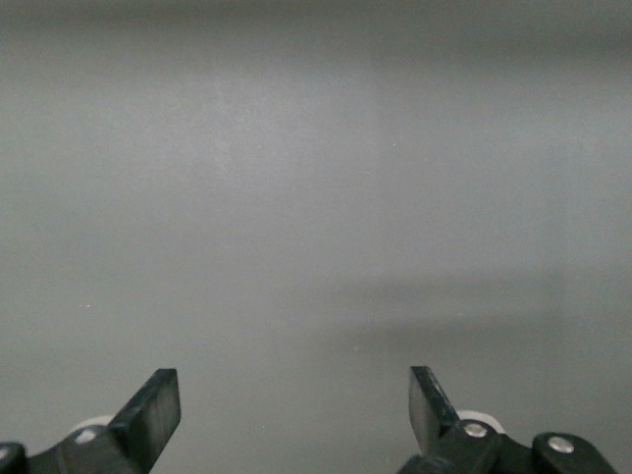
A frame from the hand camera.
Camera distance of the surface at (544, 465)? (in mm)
90

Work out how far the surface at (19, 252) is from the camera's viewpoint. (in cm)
56.4

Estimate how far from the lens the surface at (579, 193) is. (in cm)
54.0

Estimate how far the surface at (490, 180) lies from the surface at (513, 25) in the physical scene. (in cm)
20.2

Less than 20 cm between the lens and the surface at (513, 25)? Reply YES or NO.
NO

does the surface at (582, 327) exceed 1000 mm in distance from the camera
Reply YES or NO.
NO

